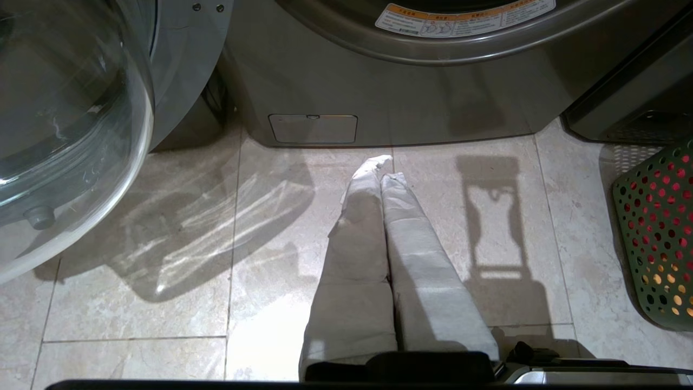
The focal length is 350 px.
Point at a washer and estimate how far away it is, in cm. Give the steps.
Pixel: (411, 92)
Edges: (223, 73), (607, 73)
Apparent span = 607 − 223 = 384 px
Physical span ≈ 62.6 cm
Distance = focal length × physical span ÷ apparent span = 350 × 62.6 ÷ 384 = 57.1 cm
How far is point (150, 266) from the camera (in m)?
0.682
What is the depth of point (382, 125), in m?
0.677
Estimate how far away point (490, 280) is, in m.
0.700
